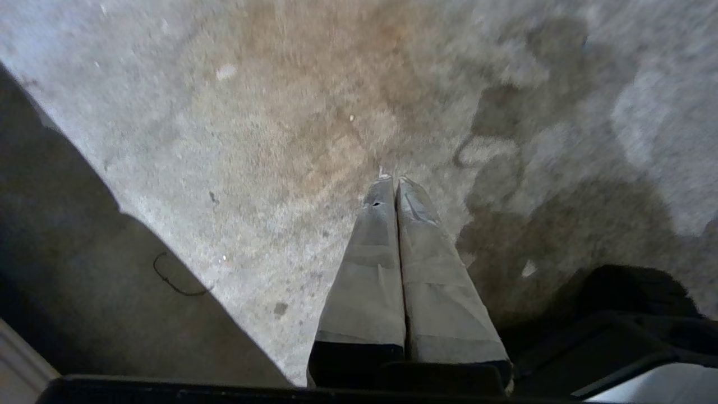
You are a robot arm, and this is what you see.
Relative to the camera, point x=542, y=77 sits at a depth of 17.9 inches.
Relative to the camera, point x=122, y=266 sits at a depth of 21.3 inches.
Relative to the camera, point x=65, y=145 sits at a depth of 19.9 inches.
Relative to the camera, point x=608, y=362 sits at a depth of 11.3 inches.
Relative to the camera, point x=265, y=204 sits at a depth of 20.0 inches.
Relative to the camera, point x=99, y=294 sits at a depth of 21.8 inches.
